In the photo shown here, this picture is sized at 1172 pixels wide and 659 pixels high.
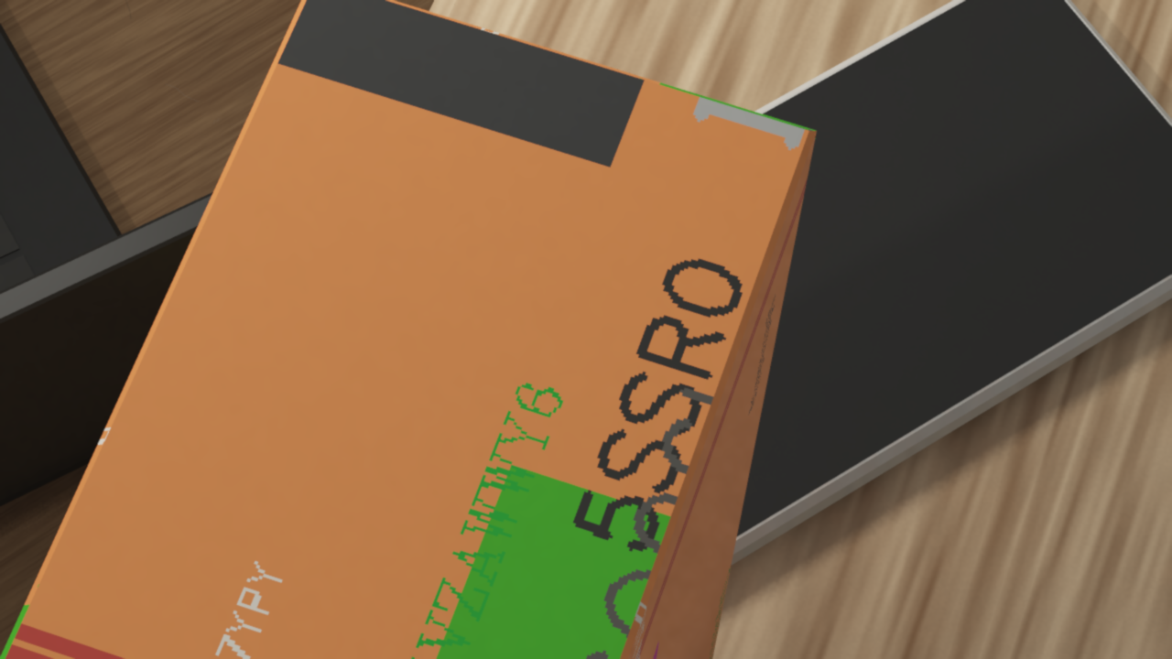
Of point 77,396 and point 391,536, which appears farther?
point 77,396

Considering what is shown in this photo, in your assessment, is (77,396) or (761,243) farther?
(77,396)

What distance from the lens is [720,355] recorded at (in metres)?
0.364

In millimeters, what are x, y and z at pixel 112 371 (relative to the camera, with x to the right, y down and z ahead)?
(-142, 13, 928)

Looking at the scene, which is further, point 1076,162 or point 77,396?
point 77,396

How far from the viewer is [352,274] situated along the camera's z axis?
367mm

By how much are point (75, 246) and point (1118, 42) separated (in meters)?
0.520

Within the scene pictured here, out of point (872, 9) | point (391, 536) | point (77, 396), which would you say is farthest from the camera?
point (77, 396)

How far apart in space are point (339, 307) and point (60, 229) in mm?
704

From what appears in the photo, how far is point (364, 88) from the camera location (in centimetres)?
37.9

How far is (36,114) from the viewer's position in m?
1.072

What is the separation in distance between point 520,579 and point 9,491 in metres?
0.680

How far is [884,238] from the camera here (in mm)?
579

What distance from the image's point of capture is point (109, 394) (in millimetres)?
953

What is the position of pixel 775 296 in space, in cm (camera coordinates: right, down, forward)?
(2.5, -0.4, 40.2)

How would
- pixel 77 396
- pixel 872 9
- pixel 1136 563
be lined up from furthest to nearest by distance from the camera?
1. pixel 77 396
2. pixel 872 9
3. pixel 1136 563

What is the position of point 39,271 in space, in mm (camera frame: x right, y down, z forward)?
(-184, -20, 1044)

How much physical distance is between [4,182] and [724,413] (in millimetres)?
719

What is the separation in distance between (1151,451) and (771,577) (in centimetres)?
7.6

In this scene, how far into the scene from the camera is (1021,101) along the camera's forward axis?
0.594m

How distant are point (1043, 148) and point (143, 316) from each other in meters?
0.368

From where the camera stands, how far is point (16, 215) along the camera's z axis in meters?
1.053

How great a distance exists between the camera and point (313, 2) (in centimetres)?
38.4
